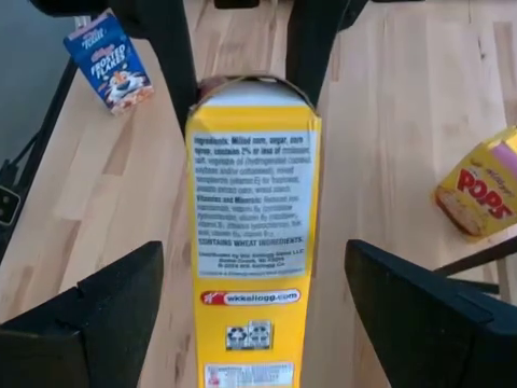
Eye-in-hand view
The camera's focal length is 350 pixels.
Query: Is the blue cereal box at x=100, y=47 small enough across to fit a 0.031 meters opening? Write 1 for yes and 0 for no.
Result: 0
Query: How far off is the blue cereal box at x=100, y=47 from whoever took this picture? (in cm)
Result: 43.1 centimeters
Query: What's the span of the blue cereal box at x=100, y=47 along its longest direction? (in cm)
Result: 12.7 centimeters
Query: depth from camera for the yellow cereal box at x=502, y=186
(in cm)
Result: 31.4 centimeters
